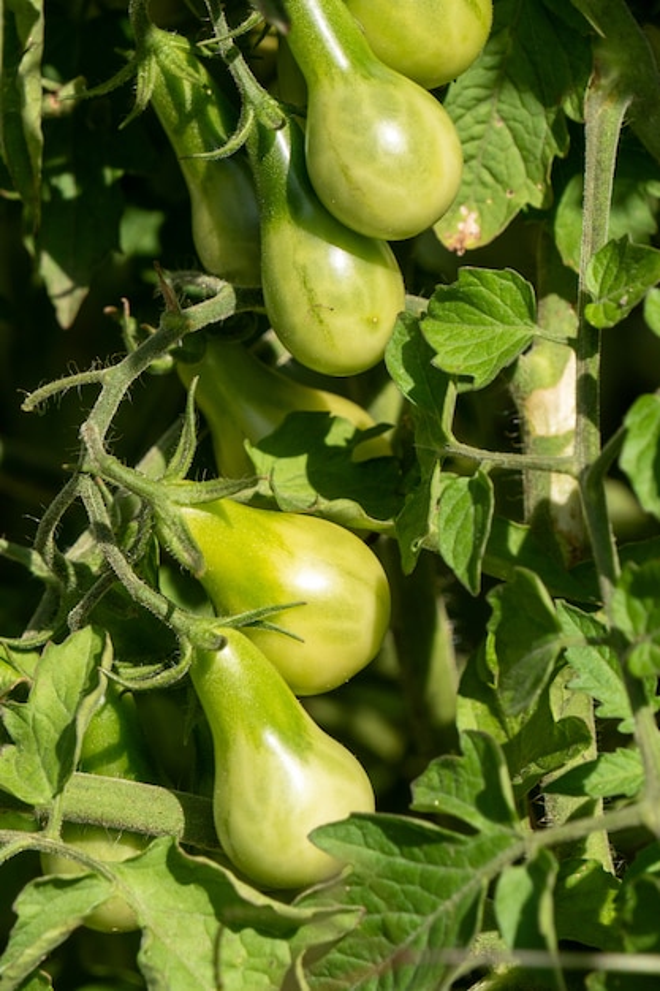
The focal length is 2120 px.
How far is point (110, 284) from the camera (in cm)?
51.3
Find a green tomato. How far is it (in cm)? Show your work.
Position in the image: (193, 138)
Endpoints: (152, 24), (247, 284)
Span in the image = √((247 − 152)² + (284 − 24)²) = 277 px
Real span ≈ 5.1 cm
Depth = focal length × real span ÷ span in the image = 2120 × 5.1 ÷ 277 = 39.0 cm
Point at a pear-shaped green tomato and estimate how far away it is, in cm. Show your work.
Position in the image: (273, 770)
Endpoints: (225, 630), (314, 884)
Span in the image = √((314 − 225)² + (884 − 630)²) = 269 px
Real span ≈ 4.5 cm
Depth = focal length × real span ÷ span in the image = 2120 × 4.5 ÷ 269 = 35.5 cm
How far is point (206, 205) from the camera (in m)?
0.393
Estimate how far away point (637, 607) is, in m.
0.326
